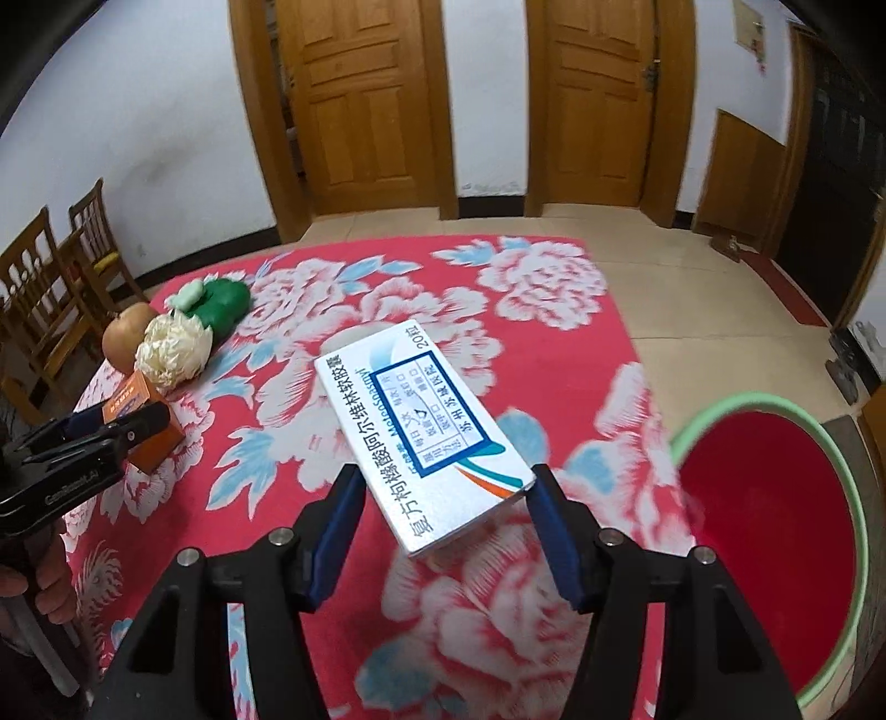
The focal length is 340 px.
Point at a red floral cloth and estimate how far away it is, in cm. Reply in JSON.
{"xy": [465, 631], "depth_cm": 11.1}
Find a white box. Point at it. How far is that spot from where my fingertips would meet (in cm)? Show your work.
Where the fingertips would meet: pixel (447, 478), depth ~ 12.9 cm
White box: pixel (435, 458), depth ~ 11.3 cm
Forward = object depth - fingertip depth = 11.3 - 12.9 = -1.6 cm
Right of the fingertips ~ -0.4 cm
Down from the fingertips ~ -1.2 cm
Total distance = sqrt(forward**2 + right**2 + down**2) = sqrt((-1.6)**2 + (-0.4)**2 + (-1.2)**2) = 2.0 cm
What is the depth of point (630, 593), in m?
0.052
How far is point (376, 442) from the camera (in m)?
0.116
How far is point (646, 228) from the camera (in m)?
1.567
